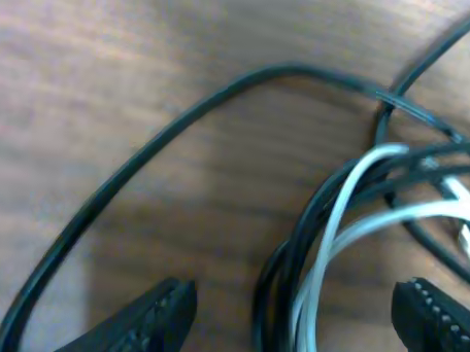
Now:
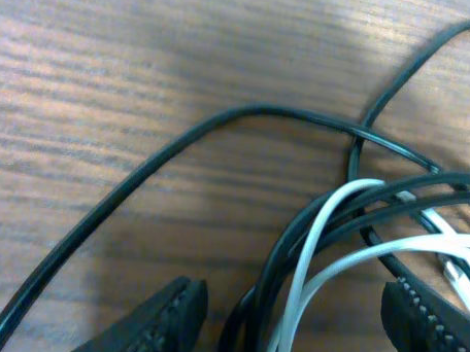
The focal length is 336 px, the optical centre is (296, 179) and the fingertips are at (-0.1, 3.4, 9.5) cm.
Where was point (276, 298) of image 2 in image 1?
[307, 253]
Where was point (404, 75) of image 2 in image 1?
[440, 49]
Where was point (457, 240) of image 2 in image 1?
out of view
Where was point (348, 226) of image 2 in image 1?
[373, 191]
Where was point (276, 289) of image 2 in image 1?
[308, 244]
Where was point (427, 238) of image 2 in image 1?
[445, 204]
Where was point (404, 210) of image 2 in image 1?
[426, 177]
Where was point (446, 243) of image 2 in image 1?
[463, 209]
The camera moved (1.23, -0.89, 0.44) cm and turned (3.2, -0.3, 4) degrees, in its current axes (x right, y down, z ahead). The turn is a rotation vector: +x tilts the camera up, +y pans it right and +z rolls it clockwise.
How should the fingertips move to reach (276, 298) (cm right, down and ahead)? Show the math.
Same point in image 1: (307, 253)
Lens distortion: small
Corrected for the turn = (307, 253) rotated by (-3.2, 0.3, -4) degrees = (315, 272)
Disparity in x = 315 - 276 = 39 px
Pixels from centre = 315 - 296 = 19 px
Depth = (focal length * move right - pixels from centre * move ahead) / disparity = (336 * 1.23 - 19 * 0.44) / 39 = (413.28 - 8.36) / 39 = 404.92 / 39 = 10.4 cm
Right of the camera = (x - centre x) * depth / focal length = (276 - 296) * 10.4 / 336 = -0.6 cm
Down from the camera = (y - centre y) * depth / focal length = (298 - 179) * 10.4 / 336 = 3.7 cm
From the fingertips = (right, down, depth) - fingertips = (-0.6, 3.7, 10.4) - (-0.1, 3.4, 9.5) = (-0.5, 0.3, 0.9) cm
Between the fingers? maybe
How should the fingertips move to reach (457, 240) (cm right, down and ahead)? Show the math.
Same point in image 1: out of view, so can't triangulate
Depth by eye ~ 11.0 cm
Right of the camera = (x - centre x) * depth / focal length = (457 - 296) * 11.0 / 336 = 5.3 cm
Down from the camera = (y - centre y) * depth / focal length = (240 - 179) * 11.0 / 336 = 2.0 cm
From the fingertips = (right, down, depth) - fingertips = (5.3, 2.0, 11.0) - (-0.1, 3.4, 9.5) = (5.4, -1.4, 1.5) cm
Between the fingers? no
